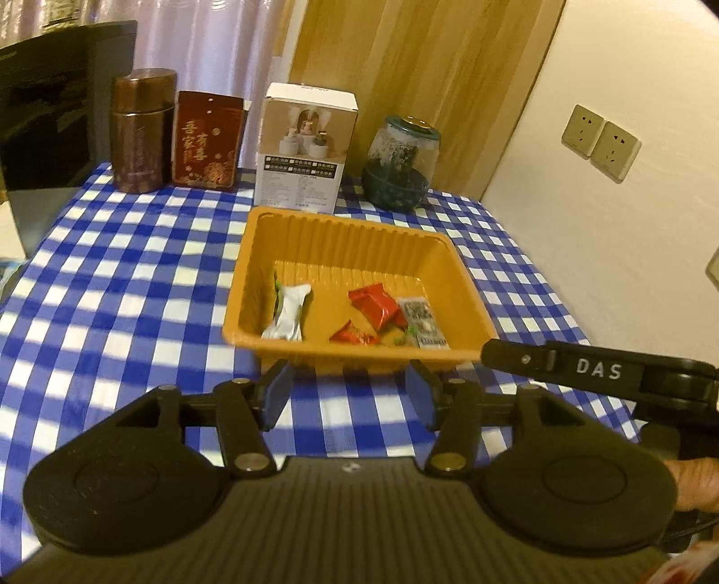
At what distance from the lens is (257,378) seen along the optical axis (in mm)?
302

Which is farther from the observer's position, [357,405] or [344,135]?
[344,135]

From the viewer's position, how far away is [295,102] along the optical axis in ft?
1.34

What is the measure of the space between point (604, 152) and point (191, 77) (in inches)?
56.02

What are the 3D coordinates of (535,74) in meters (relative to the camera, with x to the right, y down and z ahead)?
(0.411, -0.465, 0.549)

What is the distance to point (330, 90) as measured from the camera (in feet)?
1.54

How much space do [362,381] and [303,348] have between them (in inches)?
3.68

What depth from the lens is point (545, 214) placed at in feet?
1.92

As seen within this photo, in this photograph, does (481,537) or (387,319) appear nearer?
(481,537)

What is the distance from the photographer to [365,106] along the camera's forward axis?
56.0cm

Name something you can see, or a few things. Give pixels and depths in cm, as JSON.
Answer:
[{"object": "snacks", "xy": [375, 303], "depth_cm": 37.7}]

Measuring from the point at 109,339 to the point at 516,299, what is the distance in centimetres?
56.6

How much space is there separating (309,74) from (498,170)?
48.6 cm

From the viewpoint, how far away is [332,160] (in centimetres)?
48.0

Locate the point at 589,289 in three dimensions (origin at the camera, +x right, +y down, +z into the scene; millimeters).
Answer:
(425, 10, 484)

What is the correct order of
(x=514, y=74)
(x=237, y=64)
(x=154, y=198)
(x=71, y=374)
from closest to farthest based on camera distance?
(x=71, y=374), (x=154, y=198), (x=514, y=74), (x=237, y=64)

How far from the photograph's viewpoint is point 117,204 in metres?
0.42

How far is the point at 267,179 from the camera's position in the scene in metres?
0.49
